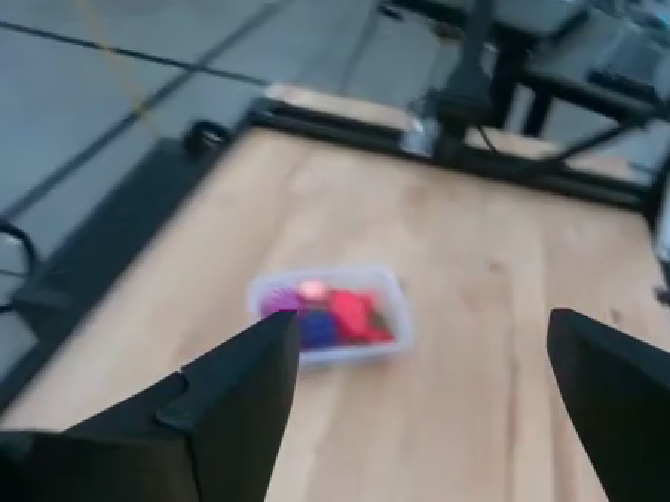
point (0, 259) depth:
1739 mm
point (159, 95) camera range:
2585 mm
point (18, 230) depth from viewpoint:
1636 mm
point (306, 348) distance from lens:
522 mm
